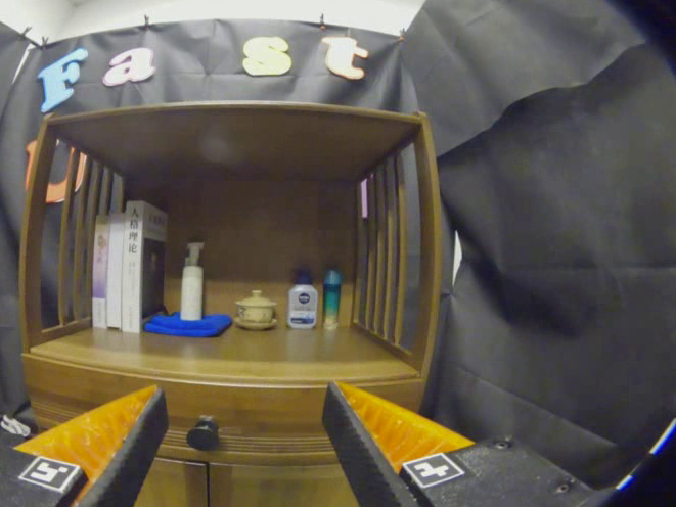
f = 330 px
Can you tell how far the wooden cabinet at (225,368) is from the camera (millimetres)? 368 mm
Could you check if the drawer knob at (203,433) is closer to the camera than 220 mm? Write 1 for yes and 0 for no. 0
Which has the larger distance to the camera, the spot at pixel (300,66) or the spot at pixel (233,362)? the spot at pixel (300,66)
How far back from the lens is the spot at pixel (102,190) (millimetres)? 506 mm
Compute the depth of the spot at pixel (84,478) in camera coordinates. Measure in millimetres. 45 mm
